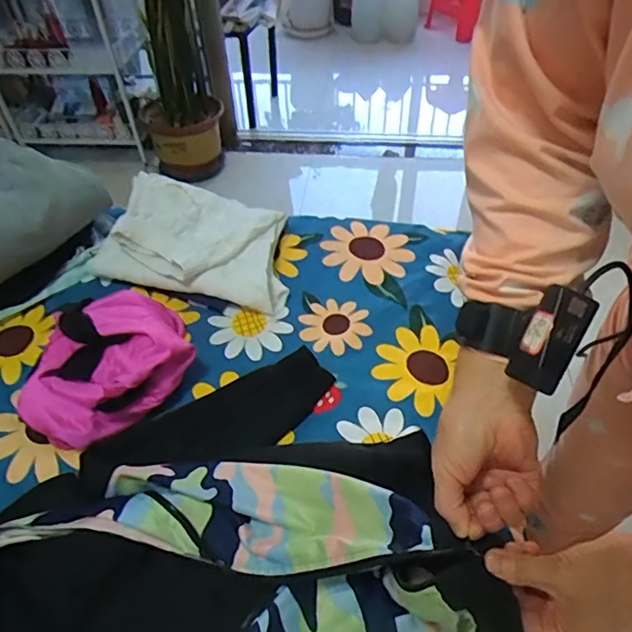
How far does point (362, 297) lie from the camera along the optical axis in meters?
0.817

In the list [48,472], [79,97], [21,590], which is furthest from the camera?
[79,97]

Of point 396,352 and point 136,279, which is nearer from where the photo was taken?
point 396,352

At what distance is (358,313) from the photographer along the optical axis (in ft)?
2.601

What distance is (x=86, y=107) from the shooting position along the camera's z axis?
2319mm

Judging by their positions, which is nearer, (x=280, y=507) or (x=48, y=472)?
(x=280, y=507)

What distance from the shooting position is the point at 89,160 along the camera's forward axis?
2222 millimetres

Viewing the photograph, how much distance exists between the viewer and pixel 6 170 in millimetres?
815

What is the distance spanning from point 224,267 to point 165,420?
26.4 centimetres

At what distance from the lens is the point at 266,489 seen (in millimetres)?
549

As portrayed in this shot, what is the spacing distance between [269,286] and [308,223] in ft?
0.762

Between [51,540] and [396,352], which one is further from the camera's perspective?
[396,352]

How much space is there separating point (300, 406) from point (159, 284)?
1.067 ft

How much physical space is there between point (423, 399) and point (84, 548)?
1.419ft

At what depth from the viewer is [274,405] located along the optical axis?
26.25 inches

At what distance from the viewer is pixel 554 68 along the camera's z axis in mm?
307

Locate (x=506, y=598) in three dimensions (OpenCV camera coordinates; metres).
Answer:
(0.154, 0.229, 0.416)

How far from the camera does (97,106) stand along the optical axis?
231.7 cm

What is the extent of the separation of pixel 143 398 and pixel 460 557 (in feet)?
1.418

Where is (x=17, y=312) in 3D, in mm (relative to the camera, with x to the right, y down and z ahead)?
(-480, -6, 828)

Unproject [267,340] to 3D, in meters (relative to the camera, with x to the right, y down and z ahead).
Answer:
(-0.071, 0.037, 0.764)

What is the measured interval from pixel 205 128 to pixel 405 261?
1.468m

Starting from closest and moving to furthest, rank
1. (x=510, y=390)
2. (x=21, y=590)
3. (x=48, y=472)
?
(x=510, y=390) < (x=21, y=590) < (x=48, y=472)
